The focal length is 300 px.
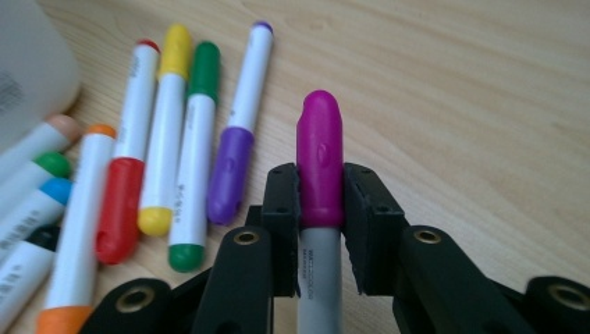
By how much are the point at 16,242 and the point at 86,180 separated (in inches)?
1.38

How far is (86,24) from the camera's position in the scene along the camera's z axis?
21.2 cm

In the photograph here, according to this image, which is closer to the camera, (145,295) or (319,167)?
(145,295)

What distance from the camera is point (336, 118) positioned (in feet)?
0.363

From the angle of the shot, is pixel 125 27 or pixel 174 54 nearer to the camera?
pixel 174 54

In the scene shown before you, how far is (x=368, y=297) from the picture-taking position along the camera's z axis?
0.409 ft

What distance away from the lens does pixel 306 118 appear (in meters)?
0.111

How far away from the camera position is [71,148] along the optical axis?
0.160m

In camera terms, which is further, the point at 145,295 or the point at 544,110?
the point at 544,110

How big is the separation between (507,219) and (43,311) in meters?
0.197

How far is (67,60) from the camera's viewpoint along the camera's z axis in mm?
154

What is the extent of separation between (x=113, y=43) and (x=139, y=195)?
128 mm

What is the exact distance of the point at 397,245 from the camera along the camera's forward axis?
0.074 metres

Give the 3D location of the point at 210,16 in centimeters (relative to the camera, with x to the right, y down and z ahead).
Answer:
(-6.0, -10.9, 21.6)

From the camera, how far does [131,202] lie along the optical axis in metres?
0.131

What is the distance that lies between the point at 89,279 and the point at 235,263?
9.4 cm

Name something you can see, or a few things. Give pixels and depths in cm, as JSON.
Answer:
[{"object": "magenta-capped marker", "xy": [320, 167], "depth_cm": 9.9}, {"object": "purple-capped marker", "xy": [240, 128], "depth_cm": 14.6}]

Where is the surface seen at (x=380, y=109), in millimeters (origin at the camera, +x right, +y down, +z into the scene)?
(50, -34, 174)
